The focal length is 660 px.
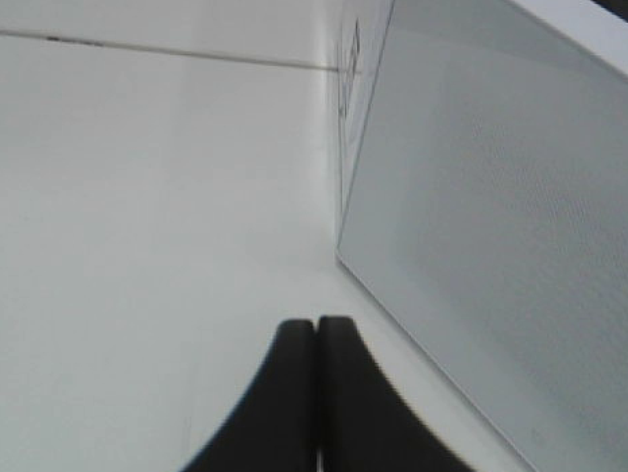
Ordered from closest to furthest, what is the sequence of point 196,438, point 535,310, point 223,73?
1. point 535,310
2. point 196,438
3. point 223,73

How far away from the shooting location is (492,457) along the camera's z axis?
0.415 m

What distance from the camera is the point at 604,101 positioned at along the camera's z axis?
0.855 ft

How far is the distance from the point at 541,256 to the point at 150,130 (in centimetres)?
37.2

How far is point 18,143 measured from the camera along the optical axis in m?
0.549

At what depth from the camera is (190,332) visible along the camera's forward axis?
45.0 cm

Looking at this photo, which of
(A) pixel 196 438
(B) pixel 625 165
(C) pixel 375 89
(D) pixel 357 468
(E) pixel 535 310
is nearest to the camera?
(D) pixel 357 468

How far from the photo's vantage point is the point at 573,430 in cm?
36.1

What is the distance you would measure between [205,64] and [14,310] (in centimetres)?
31.0

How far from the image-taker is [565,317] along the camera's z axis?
1.079 feet

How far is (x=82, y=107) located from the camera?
586 millimetres

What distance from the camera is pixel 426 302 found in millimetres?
424

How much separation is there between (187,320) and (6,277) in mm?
129

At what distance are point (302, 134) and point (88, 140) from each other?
0.601ft

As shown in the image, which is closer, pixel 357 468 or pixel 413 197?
pixel 357 468

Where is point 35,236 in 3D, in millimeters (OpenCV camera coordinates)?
(-202, 0, 489)

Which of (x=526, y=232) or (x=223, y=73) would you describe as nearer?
(x=526, y=232)

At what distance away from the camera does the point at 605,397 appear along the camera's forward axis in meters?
0.330

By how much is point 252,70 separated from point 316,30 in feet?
0.339

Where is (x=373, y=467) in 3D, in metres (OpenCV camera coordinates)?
(0.007, 0.025, 0.075)

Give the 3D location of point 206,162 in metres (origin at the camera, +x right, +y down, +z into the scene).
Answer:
(-0.090, -0.062, 0.559)

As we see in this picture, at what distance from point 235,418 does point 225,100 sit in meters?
0.552

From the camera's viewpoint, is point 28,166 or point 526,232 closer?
point 526,232
